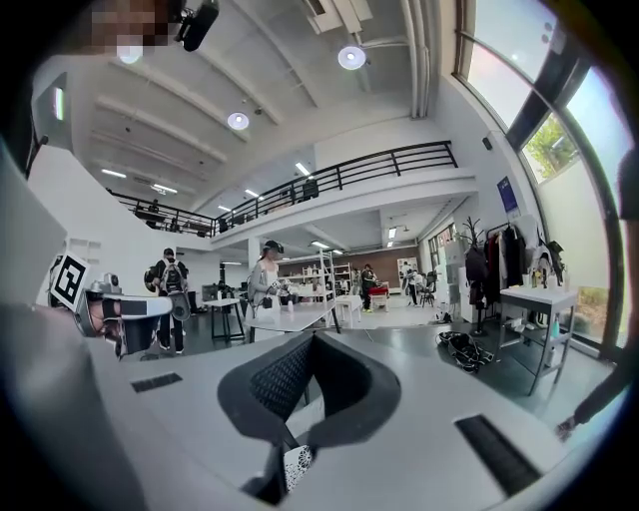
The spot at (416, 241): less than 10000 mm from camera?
Yes.

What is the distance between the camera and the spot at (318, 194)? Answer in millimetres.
3431

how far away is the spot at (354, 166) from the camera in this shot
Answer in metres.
3.024

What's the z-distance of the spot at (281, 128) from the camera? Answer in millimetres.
3937

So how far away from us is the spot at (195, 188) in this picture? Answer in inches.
238.4

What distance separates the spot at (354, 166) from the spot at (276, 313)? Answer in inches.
131.3

